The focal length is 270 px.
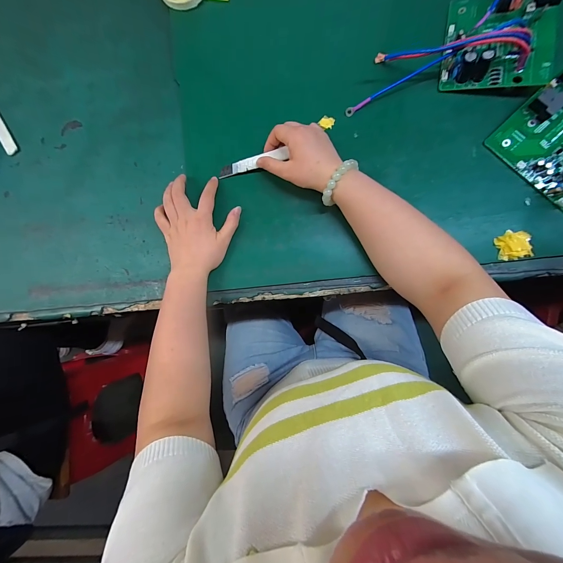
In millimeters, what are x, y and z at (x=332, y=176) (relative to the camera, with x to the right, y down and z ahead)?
(67, -137, 357)

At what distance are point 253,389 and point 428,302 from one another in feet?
1.136

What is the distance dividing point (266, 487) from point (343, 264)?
0.289 m

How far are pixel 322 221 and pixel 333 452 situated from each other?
0.299m

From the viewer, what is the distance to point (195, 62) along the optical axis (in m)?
0.458

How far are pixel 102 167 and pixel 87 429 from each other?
70.2 cm

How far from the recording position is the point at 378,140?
41.8cm

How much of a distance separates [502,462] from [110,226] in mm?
543

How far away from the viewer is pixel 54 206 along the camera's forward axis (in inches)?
18.40

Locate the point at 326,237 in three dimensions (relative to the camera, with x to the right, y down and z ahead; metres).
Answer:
(0.069, -0.066, 0.412)

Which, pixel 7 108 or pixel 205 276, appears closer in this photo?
pixel 205 276

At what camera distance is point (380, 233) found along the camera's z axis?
354 mm

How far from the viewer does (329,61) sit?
1.466ft

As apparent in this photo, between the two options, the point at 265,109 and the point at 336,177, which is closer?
the point at 336,177

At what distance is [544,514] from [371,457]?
101 millimetres

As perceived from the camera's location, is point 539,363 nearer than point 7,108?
Yes

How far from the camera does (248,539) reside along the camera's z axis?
0.181 m

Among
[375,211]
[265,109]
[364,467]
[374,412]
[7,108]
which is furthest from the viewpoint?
[7,108]

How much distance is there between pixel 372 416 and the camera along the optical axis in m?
0.249

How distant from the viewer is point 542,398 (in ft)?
0.644

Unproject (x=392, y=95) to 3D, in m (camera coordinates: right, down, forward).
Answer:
(0.172, -0.289, 0.425)

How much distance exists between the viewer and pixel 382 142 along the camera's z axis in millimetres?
417

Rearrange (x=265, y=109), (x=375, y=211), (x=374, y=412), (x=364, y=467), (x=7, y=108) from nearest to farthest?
(x=364, y=467) → (x=374, y=412) → (x=375, y=211) → (x=265, y=109) → (x=7, y=108)
